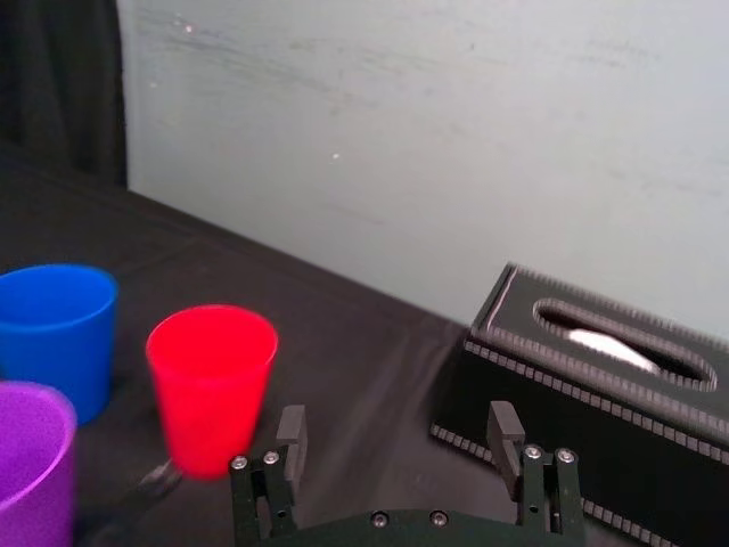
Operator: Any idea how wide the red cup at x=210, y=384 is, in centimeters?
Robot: roughly 5.7 centimeters
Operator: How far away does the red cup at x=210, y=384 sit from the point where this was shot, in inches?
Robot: roughly 8.1 inches
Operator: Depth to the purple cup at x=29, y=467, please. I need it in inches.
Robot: roughly 8.0 inches
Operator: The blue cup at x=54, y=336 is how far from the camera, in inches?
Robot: roughly 8.6 inches
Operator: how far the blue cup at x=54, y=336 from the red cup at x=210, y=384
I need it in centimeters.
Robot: roughly 8.6 centimeters
